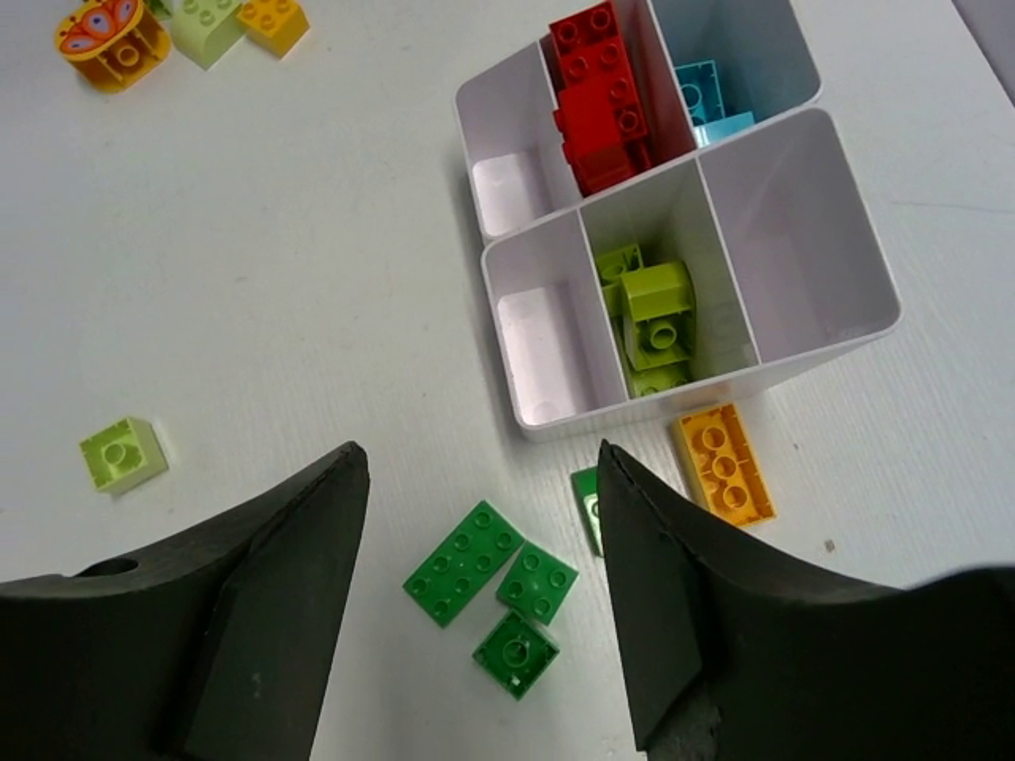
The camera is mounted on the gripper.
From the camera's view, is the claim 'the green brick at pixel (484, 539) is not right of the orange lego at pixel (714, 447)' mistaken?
no
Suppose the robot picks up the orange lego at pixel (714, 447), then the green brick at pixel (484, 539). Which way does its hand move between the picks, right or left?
left
